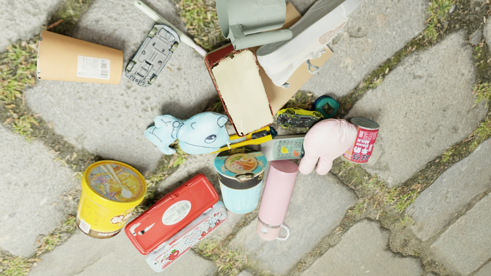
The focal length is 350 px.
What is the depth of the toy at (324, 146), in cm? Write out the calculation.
Opposite edges: (345, 120), (299, 171)
Real size ≈ 15.4 cm
Apparent size = √((345 − 299)² + (171 − 120)²) = 69 px
Depth = focal length × real size / apparent size = 350 × 15.4 / 69 = 78.1 cm
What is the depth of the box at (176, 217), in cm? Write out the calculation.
Opposite edges: (139, 251), (216, 191)
Real size ≈ 21.0 cm
Apparent size = √((216 − 139)² + (251 − 191)²) = 98 px
Depth = focal length × real size / apparent size = 350 × 21.0 / 98 = 75.0 cm
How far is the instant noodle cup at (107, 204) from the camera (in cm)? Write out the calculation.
Opposite edges: (110, 160), (110, 237)
Real size ≈ 15.1 cm
Apparent size = 237 − 160 = 77 px
Depth = focal length × real size / apparent size = 350 × 15.1 / 77 = 68.6 cm
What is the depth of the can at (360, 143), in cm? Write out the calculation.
Opposite edges: (365, 118), (356, 163)
Real size ≈ 10.9 cm
Apparent size = √((365 − 356)² + (163 − 118)²) = 46 px
Depth = focal length × real size / apparent size = 350 × 10.9 / 46 = 82.9 cm
